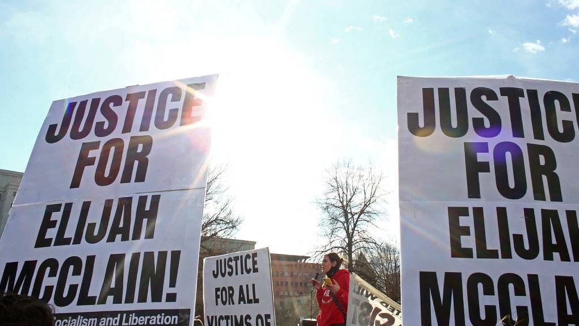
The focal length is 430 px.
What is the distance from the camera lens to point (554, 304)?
2.27m

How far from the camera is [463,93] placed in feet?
9.58

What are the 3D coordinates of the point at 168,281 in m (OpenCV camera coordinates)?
(-0.81, 0.80, 2.95)

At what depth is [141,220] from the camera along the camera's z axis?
3216 millimetres

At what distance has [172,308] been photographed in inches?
113

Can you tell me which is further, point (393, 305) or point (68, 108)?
point (393, 305)

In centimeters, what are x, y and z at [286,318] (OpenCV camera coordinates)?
(-48, 2817, 7845)

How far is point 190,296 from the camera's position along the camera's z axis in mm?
2890

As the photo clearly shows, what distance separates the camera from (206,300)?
5.46m

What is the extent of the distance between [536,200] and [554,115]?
27.0 inches

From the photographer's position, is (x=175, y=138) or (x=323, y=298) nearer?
(x=175, y=138)

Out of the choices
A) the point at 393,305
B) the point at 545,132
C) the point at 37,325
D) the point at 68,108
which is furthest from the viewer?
the point at 393,305

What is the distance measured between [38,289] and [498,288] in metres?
3.05

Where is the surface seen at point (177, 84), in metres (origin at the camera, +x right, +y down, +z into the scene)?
(-0.95, -0.67, 3.75)

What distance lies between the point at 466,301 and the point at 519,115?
52.1 inches

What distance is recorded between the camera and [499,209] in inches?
99.7

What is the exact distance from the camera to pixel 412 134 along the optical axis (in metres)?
2.75

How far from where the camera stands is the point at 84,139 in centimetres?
377

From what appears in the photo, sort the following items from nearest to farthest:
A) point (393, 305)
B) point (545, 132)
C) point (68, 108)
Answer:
point (545, 132) → point (68, 108) → point (393, 305)

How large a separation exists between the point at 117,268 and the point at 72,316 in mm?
397

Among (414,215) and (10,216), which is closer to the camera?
(414,215)

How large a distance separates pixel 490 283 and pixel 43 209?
326 centimetres

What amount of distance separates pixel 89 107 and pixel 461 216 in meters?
3.23
